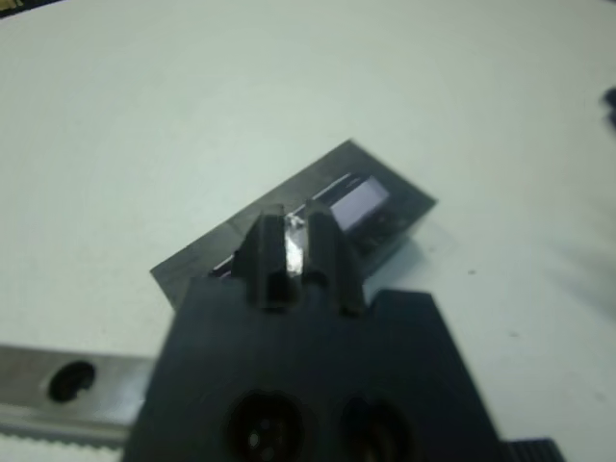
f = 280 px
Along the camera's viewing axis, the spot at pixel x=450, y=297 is 5.2 in out.
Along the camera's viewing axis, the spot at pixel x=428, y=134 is 8.1 in out.
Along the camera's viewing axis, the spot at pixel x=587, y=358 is 4.5 in out.
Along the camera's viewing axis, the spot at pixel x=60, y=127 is 8.4 in out.
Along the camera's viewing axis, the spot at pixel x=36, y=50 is 11.8 in out.
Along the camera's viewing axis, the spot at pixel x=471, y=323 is 4.9 in out.
